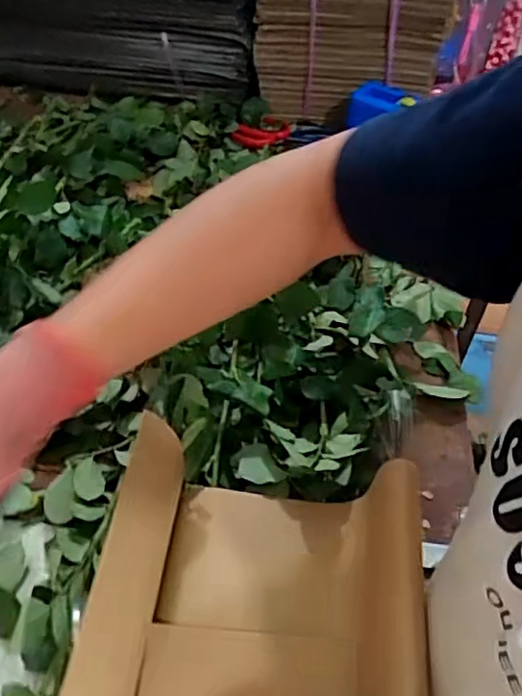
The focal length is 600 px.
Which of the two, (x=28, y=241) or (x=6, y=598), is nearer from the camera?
(x=6, y=598)

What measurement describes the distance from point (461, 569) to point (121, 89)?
3.269ft

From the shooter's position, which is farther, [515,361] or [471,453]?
[471,453]

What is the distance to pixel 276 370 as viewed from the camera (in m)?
0.572

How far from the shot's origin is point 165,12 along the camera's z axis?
910mm

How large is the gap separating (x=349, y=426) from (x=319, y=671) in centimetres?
18.7

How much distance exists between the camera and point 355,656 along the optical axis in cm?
41.4

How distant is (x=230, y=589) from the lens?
437 mm

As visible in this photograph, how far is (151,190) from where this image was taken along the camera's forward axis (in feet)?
2.939

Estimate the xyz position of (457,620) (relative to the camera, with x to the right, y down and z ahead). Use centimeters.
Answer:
(10.4, 14.4, 32.6)

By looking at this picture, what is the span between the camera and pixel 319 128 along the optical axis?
3.322 feet

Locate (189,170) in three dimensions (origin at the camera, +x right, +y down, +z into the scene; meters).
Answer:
(-0.109, -0.276, 0.907)

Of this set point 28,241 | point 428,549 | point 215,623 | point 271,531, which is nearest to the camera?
point 215,623

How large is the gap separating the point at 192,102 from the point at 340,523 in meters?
0.825

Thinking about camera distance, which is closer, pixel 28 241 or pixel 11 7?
pixel 28 241

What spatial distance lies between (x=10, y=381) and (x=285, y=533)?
0.840 ft

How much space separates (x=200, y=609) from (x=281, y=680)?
0.069 meters

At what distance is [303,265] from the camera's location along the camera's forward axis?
1.240 ft

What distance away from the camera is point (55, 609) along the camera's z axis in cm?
45.2

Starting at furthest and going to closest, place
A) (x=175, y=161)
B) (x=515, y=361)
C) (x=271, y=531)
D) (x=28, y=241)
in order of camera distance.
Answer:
(x=175, y=161), (x=28, y=241), (x=271, y=531), (x=515, y=361)

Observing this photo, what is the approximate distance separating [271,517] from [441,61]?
1000 millimetres

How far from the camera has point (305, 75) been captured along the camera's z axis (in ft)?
3.155

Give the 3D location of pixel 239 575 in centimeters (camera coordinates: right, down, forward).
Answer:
(-1.5, 16.3, 44.4)
